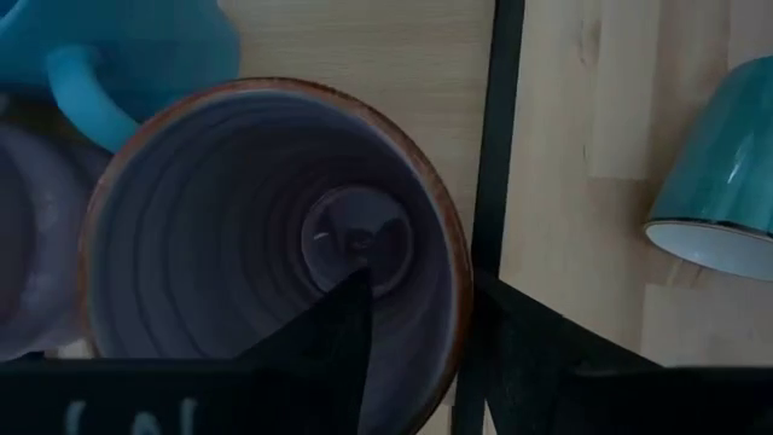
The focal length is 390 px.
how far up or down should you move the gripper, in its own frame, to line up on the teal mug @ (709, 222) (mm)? Down by 20 mm.
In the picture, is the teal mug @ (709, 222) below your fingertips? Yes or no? No.
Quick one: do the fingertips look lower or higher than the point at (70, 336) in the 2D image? Higher.
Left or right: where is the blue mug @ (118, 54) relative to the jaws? Left.
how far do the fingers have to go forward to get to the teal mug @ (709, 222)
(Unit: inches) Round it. Roughly 4 in.
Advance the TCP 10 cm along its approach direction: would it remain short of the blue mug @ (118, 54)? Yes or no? No.
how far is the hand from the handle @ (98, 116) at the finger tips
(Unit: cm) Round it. Roughly 11 cm.
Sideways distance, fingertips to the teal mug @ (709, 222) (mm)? Right by 172 mm.
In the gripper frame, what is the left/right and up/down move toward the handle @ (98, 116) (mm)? Left by 95 mm; up by 46 mm.
